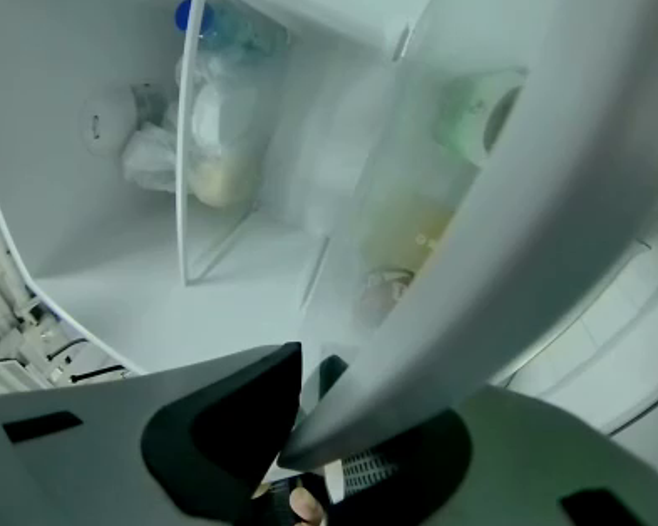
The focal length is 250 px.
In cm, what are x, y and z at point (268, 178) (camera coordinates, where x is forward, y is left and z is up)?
(54.1, 13.7, 19.0)

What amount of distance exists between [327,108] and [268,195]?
24.2 cm

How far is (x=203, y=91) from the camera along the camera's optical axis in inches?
9.83

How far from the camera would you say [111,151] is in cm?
31.3

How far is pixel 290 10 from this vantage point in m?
0.213

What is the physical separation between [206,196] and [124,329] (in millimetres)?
243

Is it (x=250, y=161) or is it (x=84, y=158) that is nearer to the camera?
(x=84, y=158)

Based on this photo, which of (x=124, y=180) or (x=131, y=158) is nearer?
(x=131, y=158)

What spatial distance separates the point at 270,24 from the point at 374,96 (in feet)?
0.726

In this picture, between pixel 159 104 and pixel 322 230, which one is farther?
pixel 322 230

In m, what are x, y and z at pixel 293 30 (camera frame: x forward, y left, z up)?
(0.316, 0.056, 0.388)

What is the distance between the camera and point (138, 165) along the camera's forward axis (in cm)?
33.3

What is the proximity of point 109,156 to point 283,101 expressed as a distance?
343 millimetres

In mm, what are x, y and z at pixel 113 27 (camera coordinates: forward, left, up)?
(190, 310, 320)

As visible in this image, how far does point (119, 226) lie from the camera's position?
401mm

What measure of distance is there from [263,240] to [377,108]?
35.1 centimetres

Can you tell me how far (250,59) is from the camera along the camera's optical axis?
278 millimetres

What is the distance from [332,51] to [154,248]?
1.605 feet

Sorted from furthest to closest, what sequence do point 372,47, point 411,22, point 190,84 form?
point 372,47 → point 190,84 → point 411,22

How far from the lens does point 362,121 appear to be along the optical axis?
0.431 metres

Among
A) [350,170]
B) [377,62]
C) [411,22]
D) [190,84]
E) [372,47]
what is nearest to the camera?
[411,22]

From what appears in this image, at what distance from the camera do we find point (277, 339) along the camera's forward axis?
0.374 m

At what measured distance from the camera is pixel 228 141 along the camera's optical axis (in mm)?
329
